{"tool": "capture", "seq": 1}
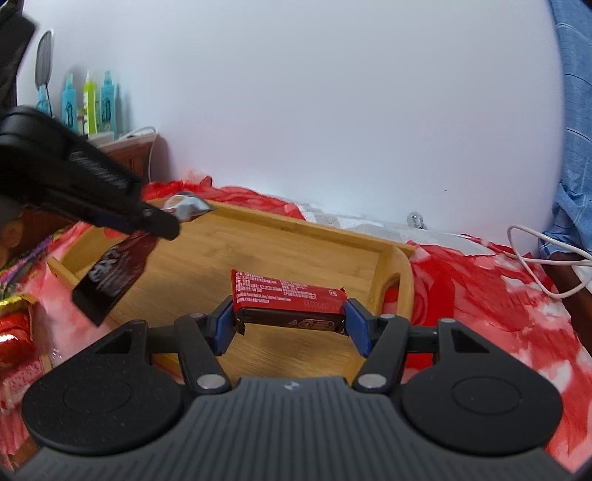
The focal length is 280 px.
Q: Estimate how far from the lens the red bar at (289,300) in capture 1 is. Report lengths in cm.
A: 13.0 cm.
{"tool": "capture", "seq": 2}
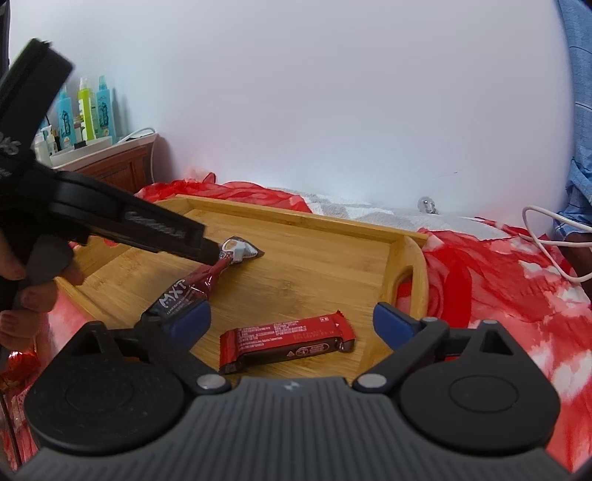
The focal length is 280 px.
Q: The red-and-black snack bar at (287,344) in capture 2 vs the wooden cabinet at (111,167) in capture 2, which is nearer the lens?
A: The red-and-black snack bar.
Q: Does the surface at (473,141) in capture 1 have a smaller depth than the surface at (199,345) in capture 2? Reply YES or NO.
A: NO.
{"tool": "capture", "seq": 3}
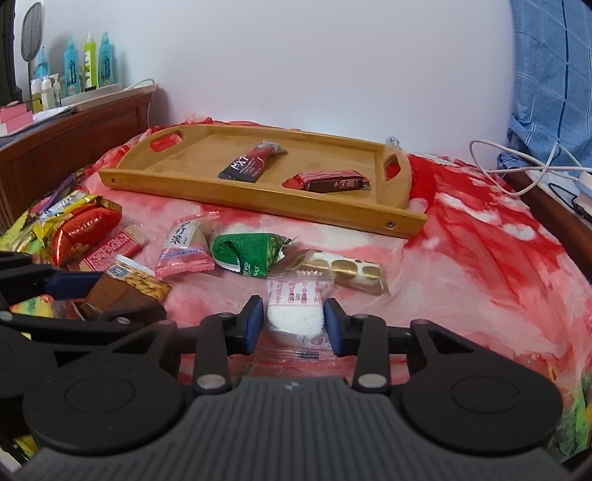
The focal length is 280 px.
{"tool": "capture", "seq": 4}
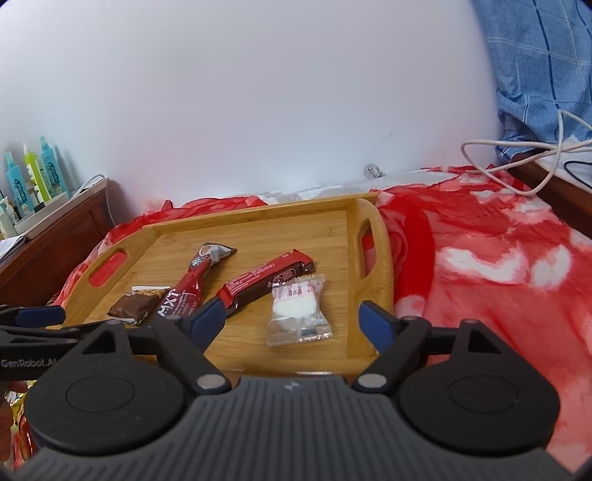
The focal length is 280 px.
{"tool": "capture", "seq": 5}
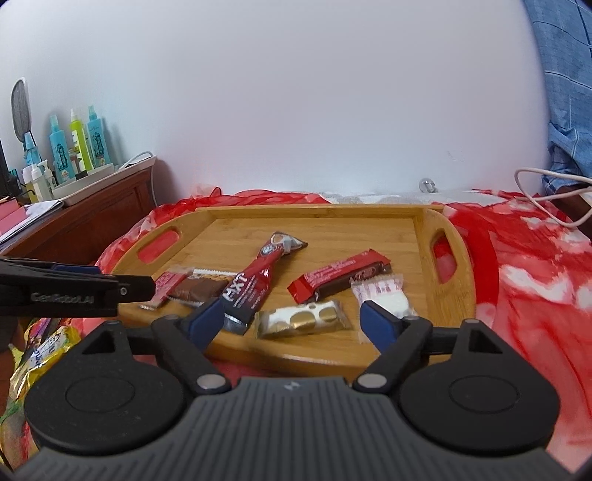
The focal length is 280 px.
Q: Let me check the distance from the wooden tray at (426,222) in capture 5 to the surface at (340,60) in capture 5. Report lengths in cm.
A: 36.5 cm.
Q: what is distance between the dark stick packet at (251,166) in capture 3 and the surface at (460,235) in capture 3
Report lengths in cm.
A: 23.7 cm.
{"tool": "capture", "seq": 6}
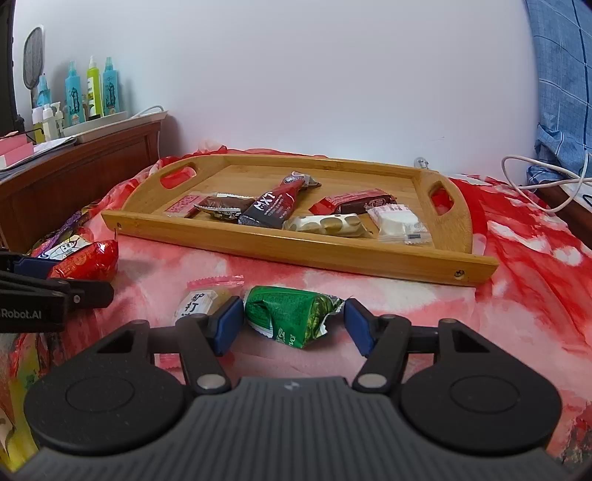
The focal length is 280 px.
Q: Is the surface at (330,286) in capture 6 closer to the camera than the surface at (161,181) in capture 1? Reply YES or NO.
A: YES.
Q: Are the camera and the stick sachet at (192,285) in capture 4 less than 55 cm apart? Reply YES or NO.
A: YES.
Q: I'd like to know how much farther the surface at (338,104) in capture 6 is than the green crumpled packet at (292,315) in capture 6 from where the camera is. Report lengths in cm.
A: 42.5 cm.
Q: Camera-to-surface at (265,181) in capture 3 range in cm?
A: 29.6 cm.
